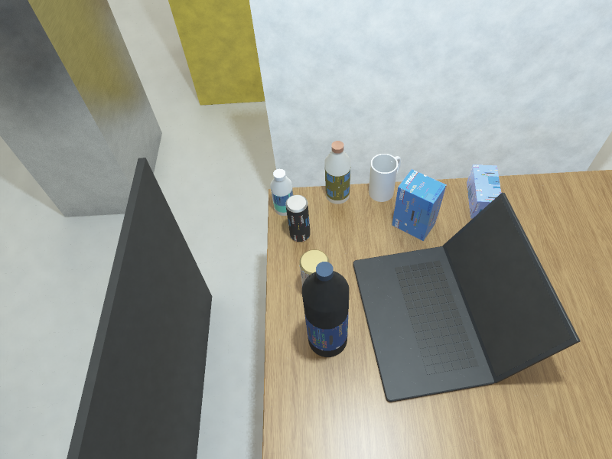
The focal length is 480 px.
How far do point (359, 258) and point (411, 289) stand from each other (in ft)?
0.495

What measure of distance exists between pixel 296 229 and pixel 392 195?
29.7 centimetres

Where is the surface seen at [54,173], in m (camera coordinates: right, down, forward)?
(-1.005, -0.225, 1.903)

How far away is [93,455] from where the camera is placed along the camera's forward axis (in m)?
0.879

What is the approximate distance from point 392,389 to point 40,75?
142.6cm

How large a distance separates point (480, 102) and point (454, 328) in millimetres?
789

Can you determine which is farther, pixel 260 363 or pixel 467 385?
pixel 260 363

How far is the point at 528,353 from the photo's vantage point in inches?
36.14

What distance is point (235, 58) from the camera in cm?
229.7

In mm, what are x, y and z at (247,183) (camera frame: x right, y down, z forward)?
(-271, -214, 2202)

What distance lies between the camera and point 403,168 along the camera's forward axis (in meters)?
1.738

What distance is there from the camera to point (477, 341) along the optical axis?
103.3 cm

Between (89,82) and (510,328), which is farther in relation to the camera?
(89,82)

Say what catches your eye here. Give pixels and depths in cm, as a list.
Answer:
- laptop (462, 309): 107.8 cm
- mug (381, 180): 121.0 cm
- box (418, 204): 110.9 cm
- bottle (281, 191): 119.0 cm

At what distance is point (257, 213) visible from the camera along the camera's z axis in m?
2.100

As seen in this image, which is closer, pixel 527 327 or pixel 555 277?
pixel 527 327

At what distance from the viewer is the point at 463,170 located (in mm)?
1757

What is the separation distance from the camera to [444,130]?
1587 millimetres
